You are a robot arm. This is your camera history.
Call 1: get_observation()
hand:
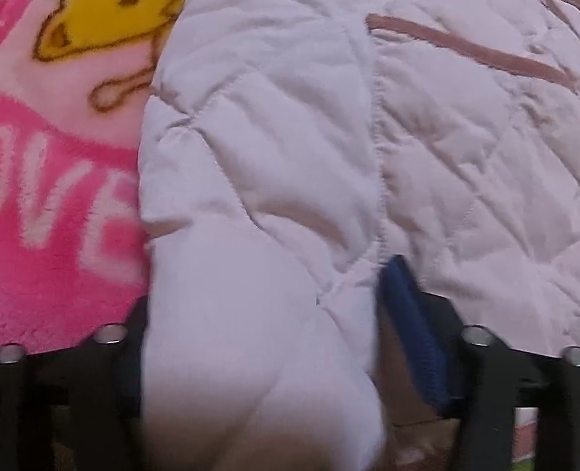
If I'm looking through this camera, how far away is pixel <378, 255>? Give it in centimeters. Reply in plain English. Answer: Pixel <378, 255> is at a depth of 11.2 cm.
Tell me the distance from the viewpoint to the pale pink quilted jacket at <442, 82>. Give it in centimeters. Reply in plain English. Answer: The distance between the lens and the pale pink quilted jacket at <442, 82> is 12.6 cm.
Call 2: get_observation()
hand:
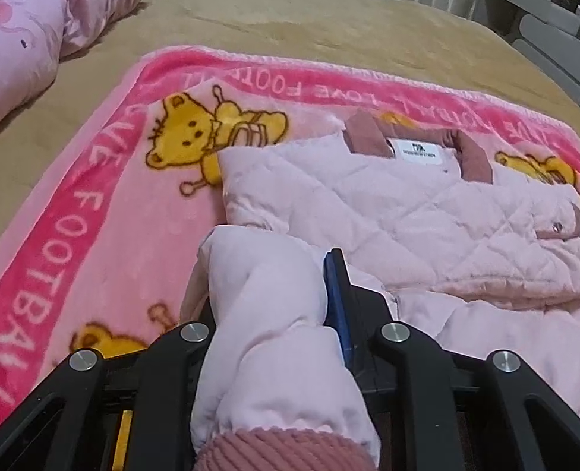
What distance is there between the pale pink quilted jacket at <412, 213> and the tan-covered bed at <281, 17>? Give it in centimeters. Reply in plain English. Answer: The estimated distance from the tan-covered bed at <281, 17> to the pale pink quilted jacket at <412, 213> is 86.3 cm.
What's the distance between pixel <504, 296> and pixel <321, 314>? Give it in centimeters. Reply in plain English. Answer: The segment joining pixel <504, 296> and pixel <321, 314> has a length of 30.8 cm.
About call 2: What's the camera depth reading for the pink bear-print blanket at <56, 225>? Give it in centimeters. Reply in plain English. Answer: Measured from the camera, the pink bear-print blanket at <56, 225> is 36.7 cm away.
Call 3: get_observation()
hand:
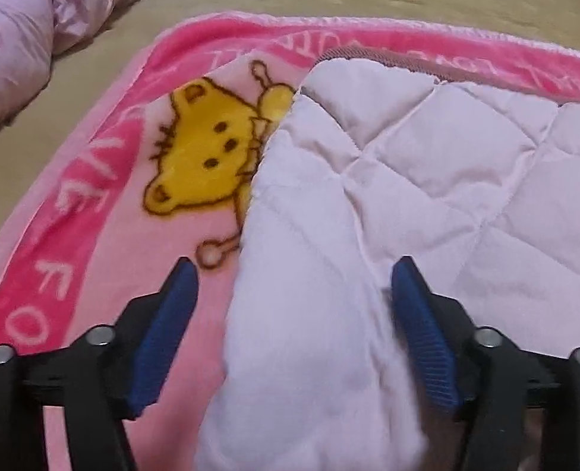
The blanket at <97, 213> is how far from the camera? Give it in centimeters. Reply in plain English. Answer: The photo places the blanket at <97, 213> at a depth of 27.1 cm.
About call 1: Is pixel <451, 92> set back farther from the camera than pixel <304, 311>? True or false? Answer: true
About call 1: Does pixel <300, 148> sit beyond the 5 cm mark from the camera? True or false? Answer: true
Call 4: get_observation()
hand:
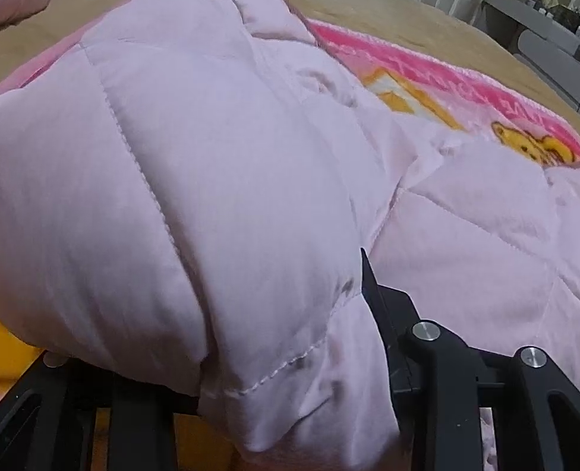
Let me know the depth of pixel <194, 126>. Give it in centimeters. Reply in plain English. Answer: From where the picture was taken, pixel <194, 126> is about 6.3 cm away.
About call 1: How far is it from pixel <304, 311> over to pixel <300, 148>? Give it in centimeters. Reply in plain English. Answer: Pixel <304, 311> and pixel <300, 148> are 4.9 cm apart.
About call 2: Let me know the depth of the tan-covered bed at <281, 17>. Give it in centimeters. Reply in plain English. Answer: The tan-covered bed at <281, 17> appears at a camera distance of 93.2 cm.
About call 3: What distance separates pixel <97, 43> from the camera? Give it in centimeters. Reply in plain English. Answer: From where the picture was taken, pixel <97, 43> is about 51.5 cm away.
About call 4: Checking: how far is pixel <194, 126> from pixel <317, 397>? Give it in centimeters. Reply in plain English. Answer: distance from pixel <194, 126> to pixel <317, 397> is roughly 5.9 cm
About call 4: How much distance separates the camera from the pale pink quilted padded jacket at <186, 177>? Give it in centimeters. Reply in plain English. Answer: The pale pink quilted padded jacket at <186, 177> sits 5.9 cm from the camera.
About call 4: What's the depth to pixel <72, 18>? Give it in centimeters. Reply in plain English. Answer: From the lens, pixel <72, 18> is about 47.3 cm away.
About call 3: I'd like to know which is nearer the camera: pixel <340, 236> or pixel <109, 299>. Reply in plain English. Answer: Between pixel <340, 236> and pixel <109, 299>, the one closer to the camera is pixel <340, 236>.
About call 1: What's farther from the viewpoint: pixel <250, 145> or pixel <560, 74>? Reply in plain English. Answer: Comparing pixel <250, 145> with pixel <560, 74>, the object at greater depth is pixel <560, 74>.
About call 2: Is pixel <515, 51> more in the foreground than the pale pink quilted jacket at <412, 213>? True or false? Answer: false
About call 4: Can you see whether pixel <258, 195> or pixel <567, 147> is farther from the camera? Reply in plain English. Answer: Comparing pixel <258, 195> with pixel <567, 147>, the object at greater depth is pixel <567, 147>.
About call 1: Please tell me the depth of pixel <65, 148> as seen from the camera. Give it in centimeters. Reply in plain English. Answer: The z-distance from the camera to pixel <65, 148> is 12.5 cm.
